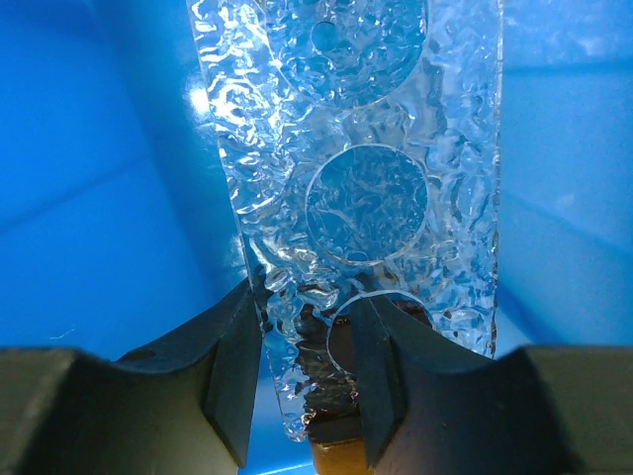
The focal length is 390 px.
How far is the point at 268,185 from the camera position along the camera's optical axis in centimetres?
12.1

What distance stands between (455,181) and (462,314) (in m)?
0.047

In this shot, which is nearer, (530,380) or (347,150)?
(530,380)

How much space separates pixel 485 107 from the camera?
119 millimetres

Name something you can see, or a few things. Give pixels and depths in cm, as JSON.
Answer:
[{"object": "brown block", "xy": [336, 450], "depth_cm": 13.6}]

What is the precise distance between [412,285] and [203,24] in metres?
0.102

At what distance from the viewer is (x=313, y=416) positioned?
5.54 inches

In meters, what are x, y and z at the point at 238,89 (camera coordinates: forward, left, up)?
(0.111, 0.022, 0.042)

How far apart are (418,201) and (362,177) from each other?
0.020m

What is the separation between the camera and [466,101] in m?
0.118

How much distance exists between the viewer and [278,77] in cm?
11.1

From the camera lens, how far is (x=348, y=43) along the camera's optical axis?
0.109m

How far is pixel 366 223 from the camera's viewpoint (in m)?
0.127

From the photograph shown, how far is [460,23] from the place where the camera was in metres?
0.109

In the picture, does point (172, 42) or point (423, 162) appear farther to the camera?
point (172, 42)

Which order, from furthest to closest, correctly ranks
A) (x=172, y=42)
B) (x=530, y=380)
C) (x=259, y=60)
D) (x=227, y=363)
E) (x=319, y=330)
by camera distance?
(x=172, y=42), (x=319, y=330), (x=259, y=60), (x=227, y=363), (x=530, y=380)

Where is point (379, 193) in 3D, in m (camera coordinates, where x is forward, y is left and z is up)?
(0.125, -0.021, 0.014)
